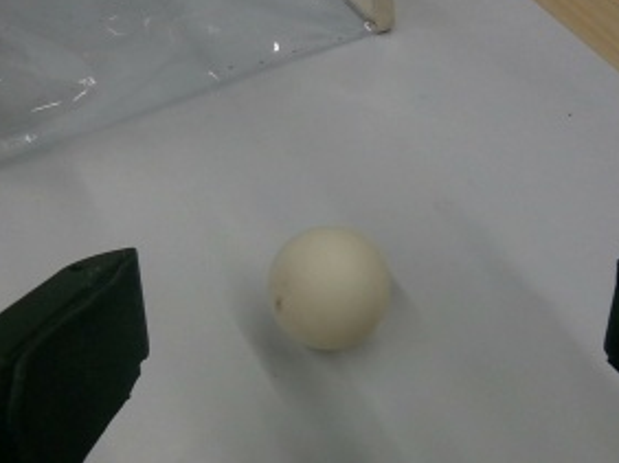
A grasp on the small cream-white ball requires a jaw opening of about 1.5 in.
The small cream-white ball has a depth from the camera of 5.4 in.
